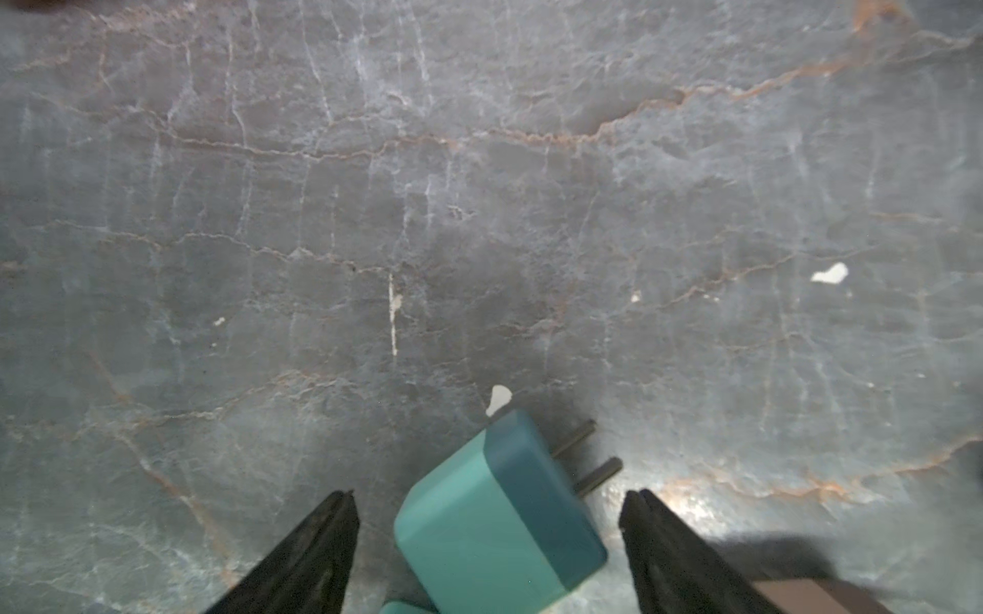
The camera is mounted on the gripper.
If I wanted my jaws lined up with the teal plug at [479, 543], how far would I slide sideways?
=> Taken left-right from the claw, the teal plug at [479, 543] is located 0.2 cm left.
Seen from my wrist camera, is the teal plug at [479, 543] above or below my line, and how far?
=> On the wrist cam picture, the teal plug at [479, 543] is away from where the fingers aim, vertically, by 0.5 cm down.
